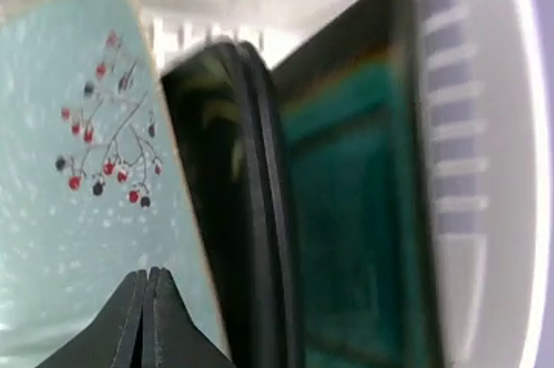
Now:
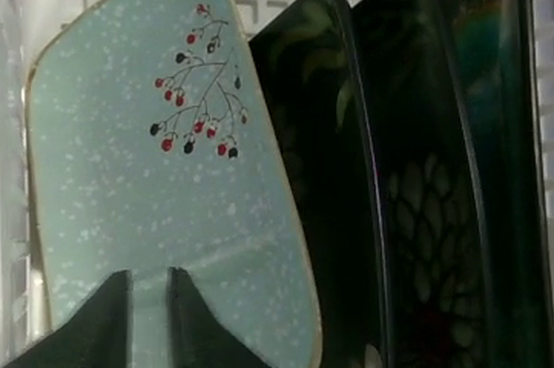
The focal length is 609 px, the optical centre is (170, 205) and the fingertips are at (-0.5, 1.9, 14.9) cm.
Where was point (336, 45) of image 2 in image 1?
[232, 98]
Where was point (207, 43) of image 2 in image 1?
[119, 80]
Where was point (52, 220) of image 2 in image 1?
out of view
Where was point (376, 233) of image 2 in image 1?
[285, 285]
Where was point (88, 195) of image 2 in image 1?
out of view
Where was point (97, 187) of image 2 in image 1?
out of view
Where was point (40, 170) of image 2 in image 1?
out of view
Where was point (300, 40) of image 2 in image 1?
[198, 88]
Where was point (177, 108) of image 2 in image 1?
[85, 144]
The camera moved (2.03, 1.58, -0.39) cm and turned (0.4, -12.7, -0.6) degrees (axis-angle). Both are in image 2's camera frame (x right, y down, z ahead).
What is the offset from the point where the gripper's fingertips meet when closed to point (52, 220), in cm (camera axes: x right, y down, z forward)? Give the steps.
Same point in image 1: out of view, so can't triangulate
Estimated depth ≈ 30.9 cm
Right of the camera = (x - centre x) * depth / focal length = (52 - 170) * 30.9 / 609 = -6.0 cm
Down from the camera = (y - centre y) * depth / focal length = (220 - 205) * 30.9 / 609 = 0.8 cm
Offset = (right, down, depth) - fingertips = (-6.0, 0.8, 30.9) - (-0.5, 1.9, 14.9) = (-5.5, -1.1, 16.0) cm
Would closing now pinch that exact spot? no
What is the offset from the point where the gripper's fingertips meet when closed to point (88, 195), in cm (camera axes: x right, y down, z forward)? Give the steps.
Same point in image 1: out of view, so can't triangulate
Estimated depth ≈ 30.2 cm
Right of the camera = (x - centre x) * depth / focal length = (88 - 170) * 30.2 / 609 = -4.1 cm
Down from the camera = (y - centre y) * depth / focal length = (195 - 205) * 30.2 / 609 = -0.5 cm
Offset = (right, down, depth) - fingertips = (-4.1, -0.5, 30.2) - (-0.5, 1.9, 14.9) = (-3.6, -2.4, 15.3) cm
Would closing now pinch that exact spot? no
